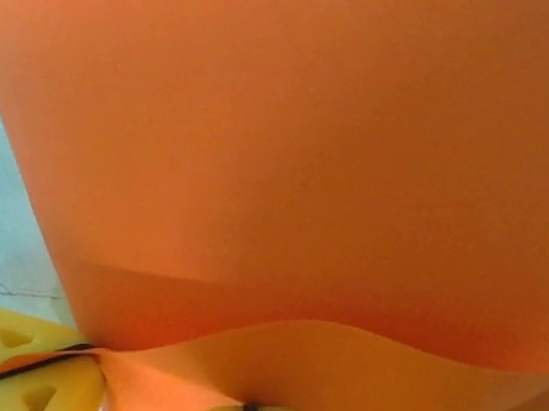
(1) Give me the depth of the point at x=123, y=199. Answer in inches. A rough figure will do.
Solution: 3
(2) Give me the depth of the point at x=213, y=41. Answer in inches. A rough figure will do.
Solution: 3
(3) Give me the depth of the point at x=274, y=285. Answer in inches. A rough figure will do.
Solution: 3
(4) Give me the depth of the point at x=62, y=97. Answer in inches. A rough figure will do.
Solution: 3
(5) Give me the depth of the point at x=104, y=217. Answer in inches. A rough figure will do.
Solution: 4
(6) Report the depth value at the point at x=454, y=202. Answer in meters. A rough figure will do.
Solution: 0.06
